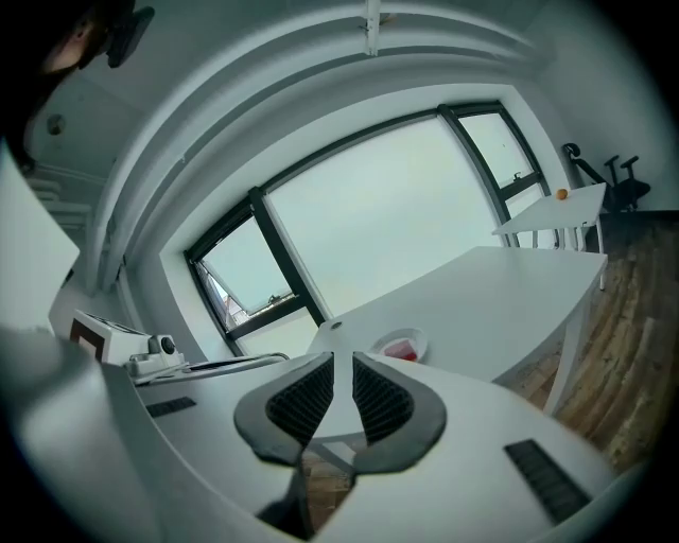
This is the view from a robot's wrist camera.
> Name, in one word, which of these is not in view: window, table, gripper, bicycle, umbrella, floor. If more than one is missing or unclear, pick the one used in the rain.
Umbrella
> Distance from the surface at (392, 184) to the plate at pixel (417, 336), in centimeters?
98.4 cm
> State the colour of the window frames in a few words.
Dark grey or black
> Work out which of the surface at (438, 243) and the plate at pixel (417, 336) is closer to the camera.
the plate at pixel (417, 336)
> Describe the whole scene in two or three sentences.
A wide fisheye view shows a pale room with large dark-framed windows and white tables on a wooden floor. A dark two-fingered gripper reaches in from the bottom, and a plate with a red and pink item sits on the nearby table. A small orange round object rests on a table farther away, near some dark equipment by the wall.
